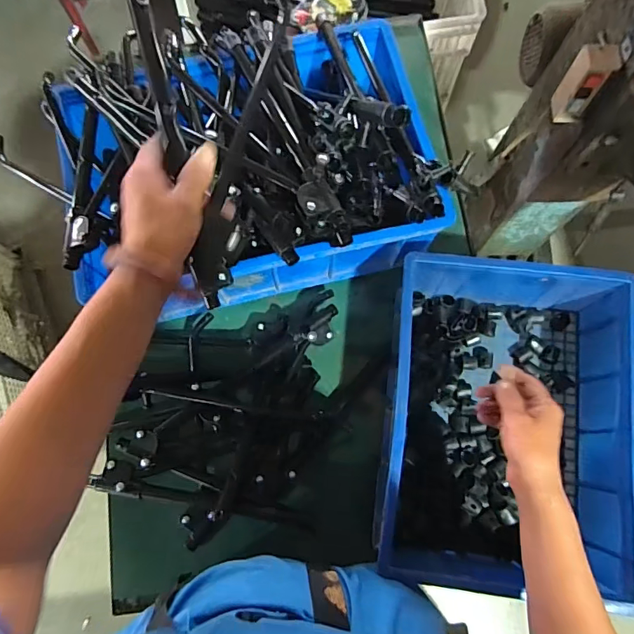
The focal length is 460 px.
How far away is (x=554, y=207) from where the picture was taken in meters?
1.09

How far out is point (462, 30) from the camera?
112.9 centimetres

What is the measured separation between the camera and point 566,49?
87.7 centimetres

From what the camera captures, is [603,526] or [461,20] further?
[461,20]

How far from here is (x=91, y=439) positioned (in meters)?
0.34

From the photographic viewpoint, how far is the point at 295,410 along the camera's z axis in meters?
0.70

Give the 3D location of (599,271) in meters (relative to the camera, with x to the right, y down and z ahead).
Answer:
(0.376, -0.058, 0.627)

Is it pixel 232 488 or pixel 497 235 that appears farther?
pixel 497 235

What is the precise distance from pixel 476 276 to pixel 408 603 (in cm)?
44.5

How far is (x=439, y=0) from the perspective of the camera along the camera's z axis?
137.6cm

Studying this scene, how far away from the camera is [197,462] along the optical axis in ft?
2.22

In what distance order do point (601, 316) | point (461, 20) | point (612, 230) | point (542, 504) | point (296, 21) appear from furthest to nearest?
point (612, 230) > point (461, 20) > point (296, 21) > point (601, 316) > point (542, 504)

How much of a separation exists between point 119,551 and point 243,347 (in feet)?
1.15

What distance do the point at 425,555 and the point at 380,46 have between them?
2.493 feet

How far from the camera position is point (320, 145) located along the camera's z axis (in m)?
0.58

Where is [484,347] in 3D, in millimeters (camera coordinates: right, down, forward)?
(261, 51, 725)

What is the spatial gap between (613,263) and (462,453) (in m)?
1.33

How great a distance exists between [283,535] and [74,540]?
1.07m

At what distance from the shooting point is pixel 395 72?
72.9cm

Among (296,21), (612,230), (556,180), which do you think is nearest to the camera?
(296,21)

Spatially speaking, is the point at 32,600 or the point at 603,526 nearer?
the point at 32,600

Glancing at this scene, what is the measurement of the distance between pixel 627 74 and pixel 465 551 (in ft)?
2.38

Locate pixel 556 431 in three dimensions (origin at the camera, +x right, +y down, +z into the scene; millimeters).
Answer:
(246, 119, 473)
